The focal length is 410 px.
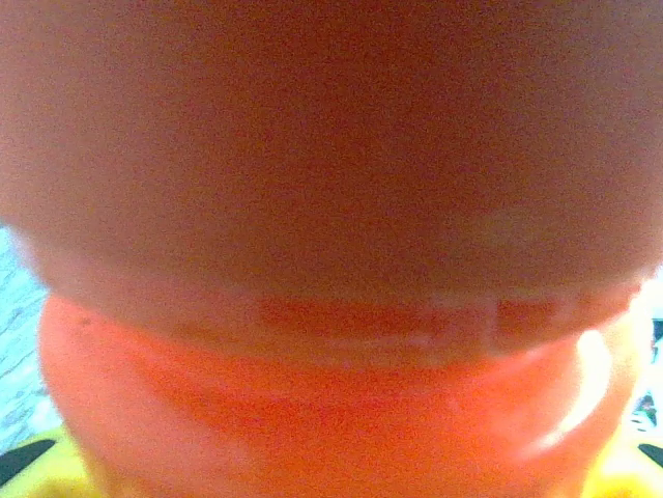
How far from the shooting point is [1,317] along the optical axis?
0.423 m

